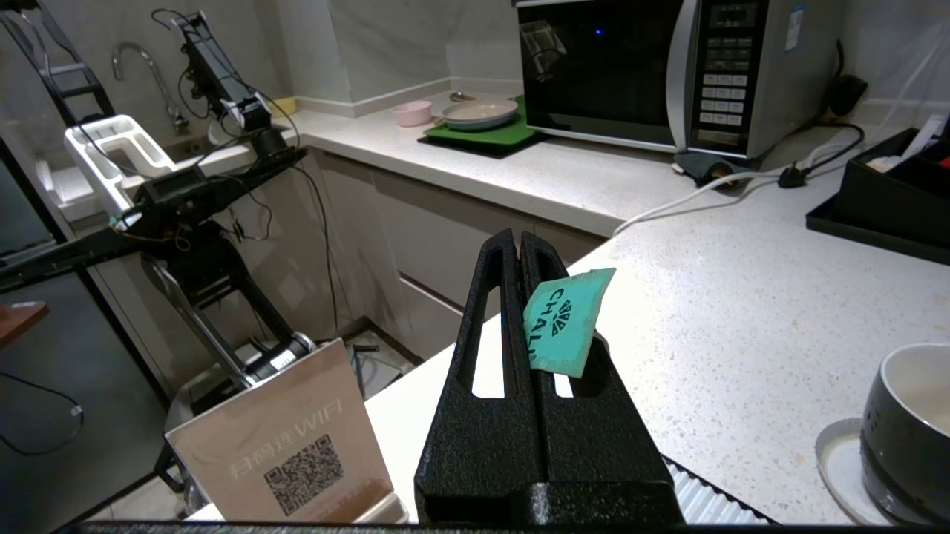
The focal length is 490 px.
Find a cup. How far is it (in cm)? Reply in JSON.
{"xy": [909, 429], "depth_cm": 27.1}
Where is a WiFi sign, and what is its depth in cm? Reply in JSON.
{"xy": [281, 437], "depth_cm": 27.8}
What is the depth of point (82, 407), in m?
1.291
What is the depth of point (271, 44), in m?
1.786
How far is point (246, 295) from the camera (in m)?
1.188
